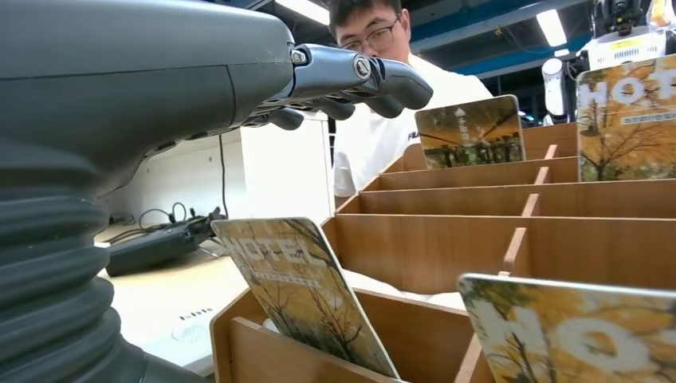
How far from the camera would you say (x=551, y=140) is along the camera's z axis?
0.611ft

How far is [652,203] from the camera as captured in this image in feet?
0.398

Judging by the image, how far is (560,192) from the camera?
0.139 meters
